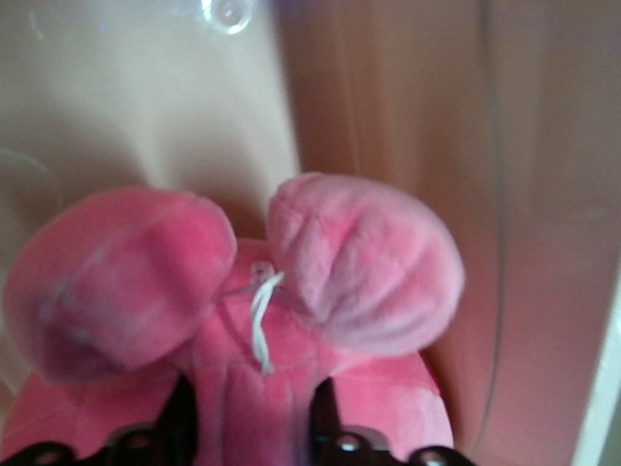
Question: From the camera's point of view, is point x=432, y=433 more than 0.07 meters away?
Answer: Yes.

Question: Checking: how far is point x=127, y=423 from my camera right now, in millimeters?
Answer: It's about 136 millimeters away.

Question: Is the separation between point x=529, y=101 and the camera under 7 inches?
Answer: No.

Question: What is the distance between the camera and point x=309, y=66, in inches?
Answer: 8.3 inches or so.

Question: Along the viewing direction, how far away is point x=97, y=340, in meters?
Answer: Somewhere near 0.134 meters.

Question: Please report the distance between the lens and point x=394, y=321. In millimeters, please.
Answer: Around 141 millimeters.

